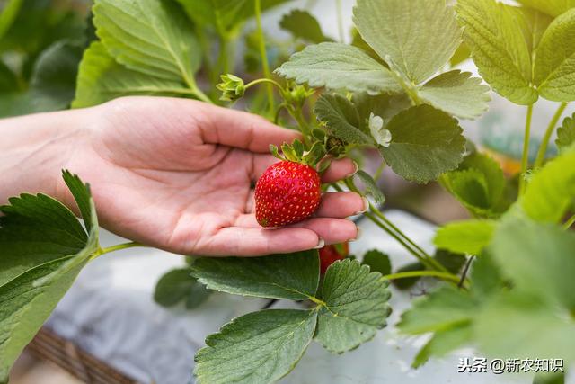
**how far away is the red strawberry seen at (287, 193) from the camera in this shot
Measure in cm. Format: JSON**
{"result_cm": 44.1}

**how far away is the strawberry calyx seen at (300, 153) from the camera in this shot
Measure in cm. Format: JSON**
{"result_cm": 45.5}

**how far away is the green leaf seen at (261, 275) from the camera in this shot
Measure in cm. Format: JSON**
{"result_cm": 45.8}

**how far away is point (203, 301) from the camera in this shot
Measure in cm. Format: JSON**
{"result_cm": 54.9}

**how far away is point (369, 10) from the camera in this shot
Measure in cm. Format: JSON**
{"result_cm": 43.1}

**how far away is point (461, 100) from the camera in this shot
Measure in cm. Format: JSON**
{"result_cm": 41.1}

